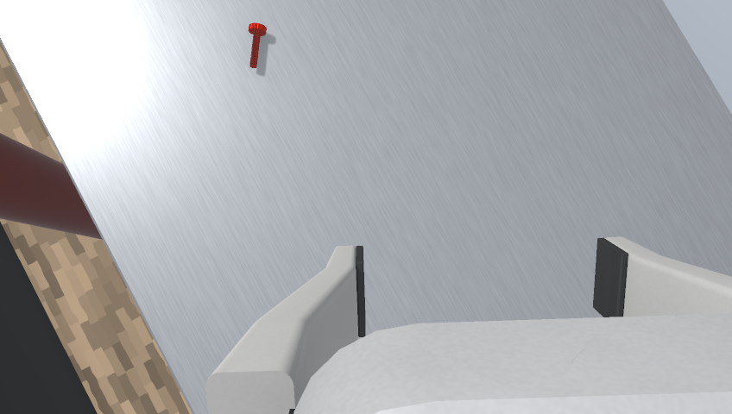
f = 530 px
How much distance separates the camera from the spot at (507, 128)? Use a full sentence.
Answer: Measured from the camera, the spot at (507, 128) is 461 millimetres away.
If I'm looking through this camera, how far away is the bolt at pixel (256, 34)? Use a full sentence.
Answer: The estimated depth of the bolt at pixel (256, 34) from the camera is 433 millimetres.
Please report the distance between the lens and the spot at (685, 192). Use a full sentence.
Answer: From where the picture was taken, the spot at (685, 192) is about 474 millimetres away.
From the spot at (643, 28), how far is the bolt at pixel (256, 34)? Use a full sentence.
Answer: The spot at (643, 28) and the bolt at pixel (256, 34) are 351 millimetres apart.
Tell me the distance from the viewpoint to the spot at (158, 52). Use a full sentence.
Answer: The photo places the spot at (158, 52) at a depth of 431 millimetres.
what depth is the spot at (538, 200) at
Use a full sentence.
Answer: Looking through the camera, the spot at (538, 200) is about 455 millimetres away.
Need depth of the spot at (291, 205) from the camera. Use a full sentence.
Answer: The spot at (291, 205) is at a depth of 428 millimetres.
